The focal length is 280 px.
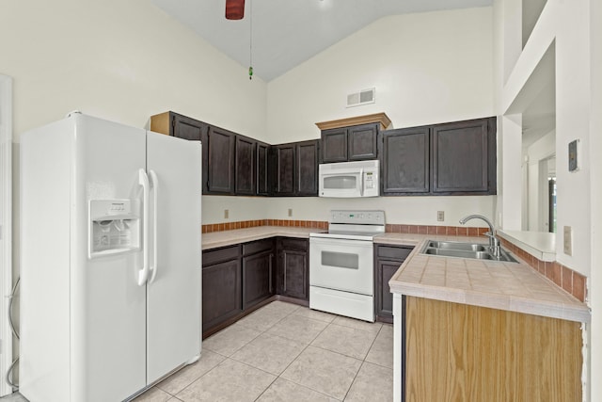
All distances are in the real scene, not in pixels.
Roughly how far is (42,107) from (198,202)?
4.31 feet

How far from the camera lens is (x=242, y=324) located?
298cm

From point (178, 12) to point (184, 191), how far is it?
214 centimetres

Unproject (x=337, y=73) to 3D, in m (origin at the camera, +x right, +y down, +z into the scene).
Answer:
(0.53, -1.84, 3.99)

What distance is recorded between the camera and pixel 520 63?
76.0 inches

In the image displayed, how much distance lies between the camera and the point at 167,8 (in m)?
2.88

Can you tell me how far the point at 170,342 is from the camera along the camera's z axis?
2008 mm

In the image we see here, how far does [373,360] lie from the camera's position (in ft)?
7.55

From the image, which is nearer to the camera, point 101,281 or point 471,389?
point 471,389

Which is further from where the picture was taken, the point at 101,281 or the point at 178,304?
the point at 178,304

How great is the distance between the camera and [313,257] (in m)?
3.35

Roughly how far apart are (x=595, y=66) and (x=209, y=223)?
3400mm

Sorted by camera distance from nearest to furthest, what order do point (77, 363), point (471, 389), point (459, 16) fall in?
point (471, 389) → point (77, 363) → point (459, 16)

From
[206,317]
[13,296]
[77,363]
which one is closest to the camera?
[77,363]

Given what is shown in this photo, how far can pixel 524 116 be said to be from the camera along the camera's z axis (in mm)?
2604

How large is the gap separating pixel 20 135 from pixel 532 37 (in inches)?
135

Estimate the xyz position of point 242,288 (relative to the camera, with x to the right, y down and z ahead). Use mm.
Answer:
(-658, 980, 3080)

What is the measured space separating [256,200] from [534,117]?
11.5 ft

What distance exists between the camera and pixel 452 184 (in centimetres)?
301

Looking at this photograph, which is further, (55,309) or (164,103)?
(164,103)

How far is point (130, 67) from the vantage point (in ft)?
8.61

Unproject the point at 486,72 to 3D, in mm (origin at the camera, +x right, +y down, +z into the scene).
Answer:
(2098, -1455, 3105)

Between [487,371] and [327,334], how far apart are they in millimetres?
1743
